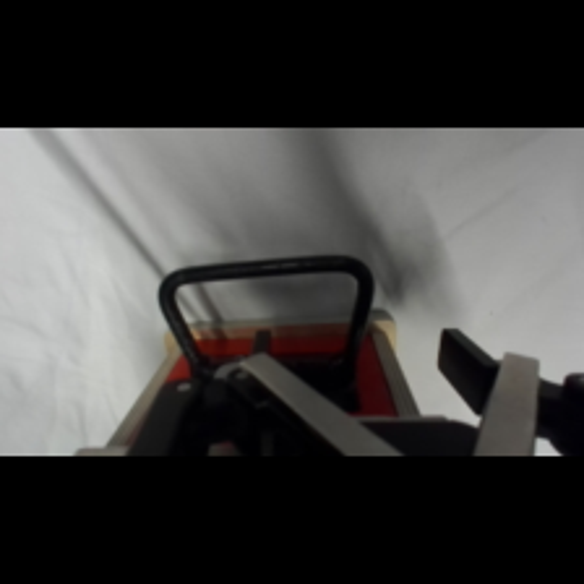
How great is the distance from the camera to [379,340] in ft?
0.63

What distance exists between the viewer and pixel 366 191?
0.18 metres

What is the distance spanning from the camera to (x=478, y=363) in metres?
0.12

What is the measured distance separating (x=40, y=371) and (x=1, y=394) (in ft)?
0.15

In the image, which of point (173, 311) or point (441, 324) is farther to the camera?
point (441, 324)

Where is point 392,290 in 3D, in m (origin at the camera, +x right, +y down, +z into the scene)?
(0.063, -0.003, 0.200)

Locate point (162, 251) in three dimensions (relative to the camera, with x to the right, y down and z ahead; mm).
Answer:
(-80, -27, 194)

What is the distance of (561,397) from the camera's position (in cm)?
10.1

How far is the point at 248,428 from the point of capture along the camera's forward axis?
0.10 metres

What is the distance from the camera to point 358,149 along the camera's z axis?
168mm

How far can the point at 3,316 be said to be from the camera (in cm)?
21.6

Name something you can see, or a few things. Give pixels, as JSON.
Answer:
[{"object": "dark loop handle", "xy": [267, 277]}]

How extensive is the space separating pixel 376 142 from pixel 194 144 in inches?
3.82

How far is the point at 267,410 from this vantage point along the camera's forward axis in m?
0.10

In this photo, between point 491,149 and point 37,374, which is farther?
point 37,374

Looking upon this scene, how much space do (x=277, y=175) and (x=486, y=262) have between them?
0.14 m

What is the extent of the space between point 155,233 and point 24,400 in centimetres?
18.3
